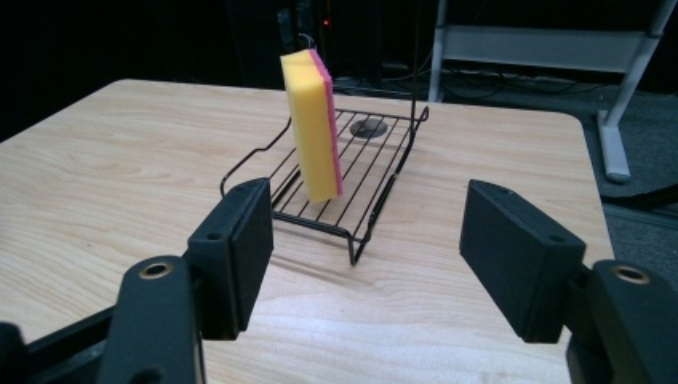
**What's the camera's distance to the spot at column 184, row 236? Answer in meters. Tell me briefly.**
Around 0.343 metres.

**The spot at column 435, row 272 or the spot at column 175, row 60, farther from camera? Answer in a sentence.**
The spot at column 175, row 60, it's more distant.

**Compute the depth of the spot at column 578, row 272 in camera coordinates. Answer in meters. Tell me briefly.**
Looks like 0.068 metres.

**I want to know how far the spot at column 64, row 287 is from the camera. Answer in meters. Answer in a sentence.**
That's 0.311 metres.

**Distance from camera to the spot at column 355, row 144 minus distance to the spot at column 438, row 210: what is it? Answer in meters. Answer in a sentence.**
The spot at column 355, row 144 sits 0.100 metres further back.

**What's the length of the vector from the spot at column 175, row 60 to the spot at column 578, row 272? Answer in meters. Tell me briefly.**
Approximately 1.760 metres.

